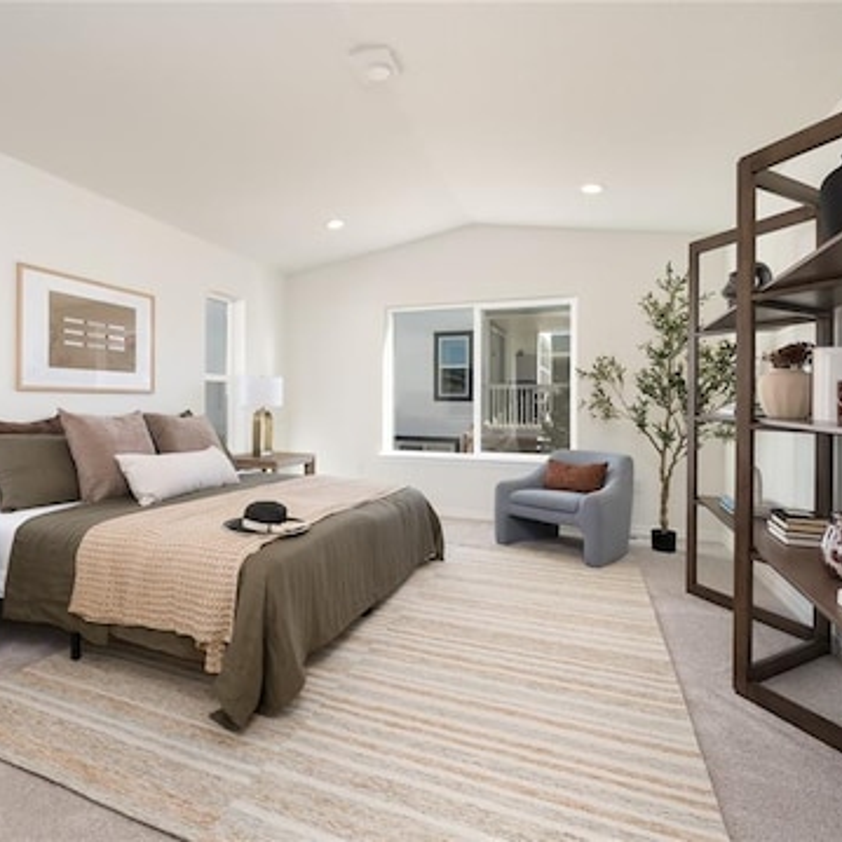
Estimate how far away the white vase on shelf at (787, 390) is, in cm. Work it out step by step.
Opposite edges: (757, 395), (811, 395)
Physical span ≈ 19.8 cm
Span in pixels = 811 - 757 = 54 px
Focal length ≈ 580 px
Depth = focal length × physical span / span in pixels = 580 × 19.8 / 54 = 212.7 cm
